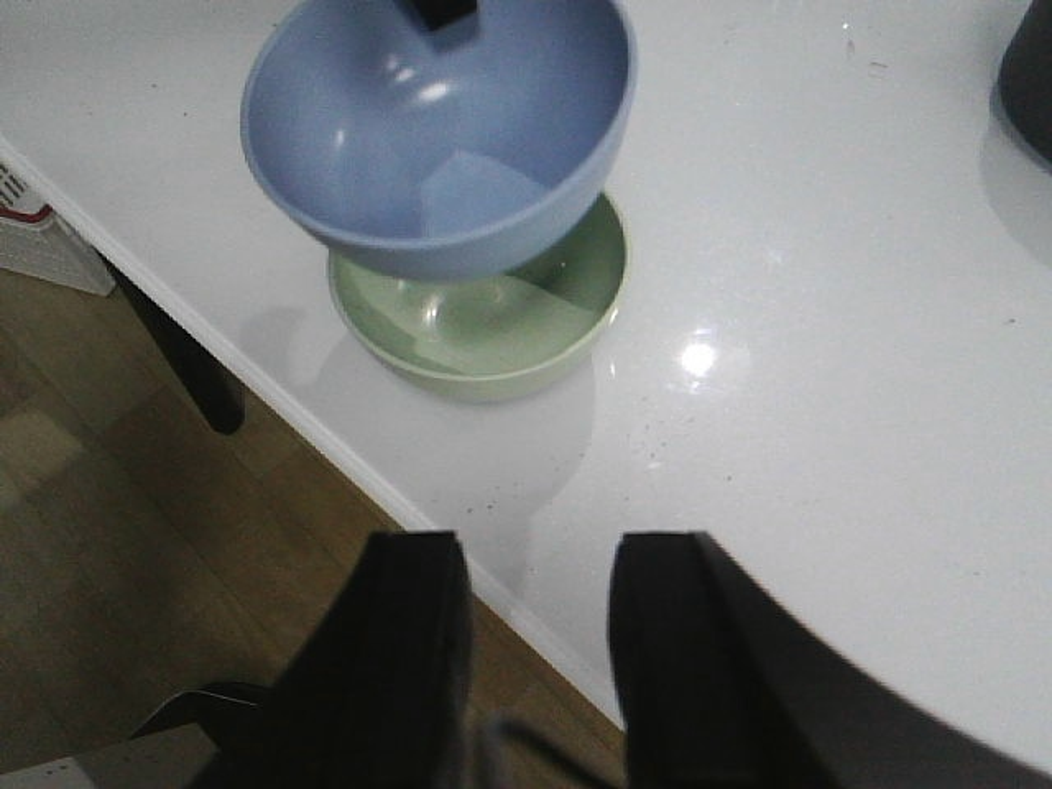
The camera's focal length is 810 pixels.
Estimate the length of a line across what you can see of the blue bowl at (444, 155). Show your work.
Actual size ≈ 12.4 cm
Opposite edges: (242, 139), (620, 139)
Size in pixels = 620 - 242 = 378 px
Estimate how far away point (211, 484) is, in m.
1.245
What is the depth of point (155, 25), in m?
0.535
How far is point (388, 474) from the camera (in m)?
0.367
